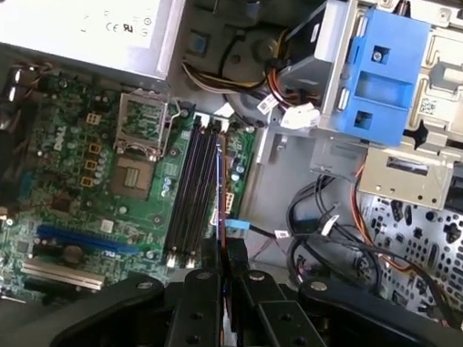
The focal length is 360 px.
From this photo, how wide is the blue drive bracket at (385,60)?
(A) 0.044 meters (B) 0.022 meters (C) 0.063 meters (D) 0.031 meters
A
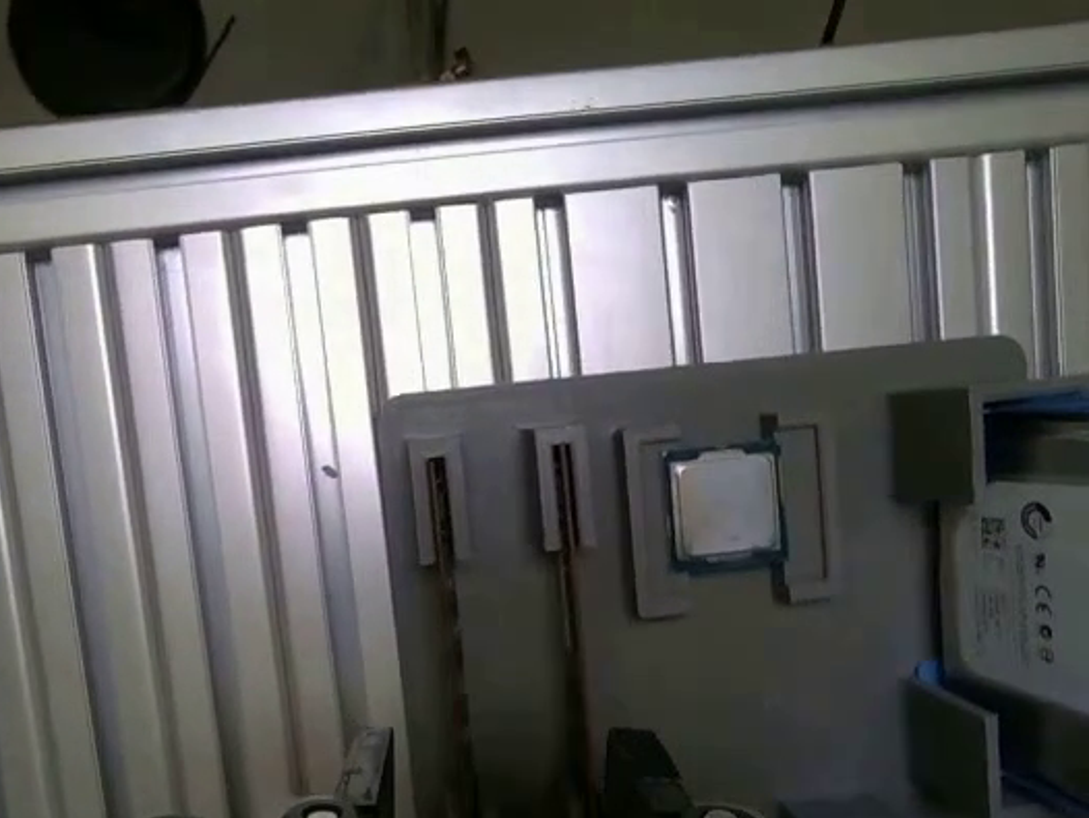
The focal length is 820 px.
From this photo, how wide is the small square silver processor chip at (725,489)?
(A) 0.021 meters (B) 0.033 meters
B
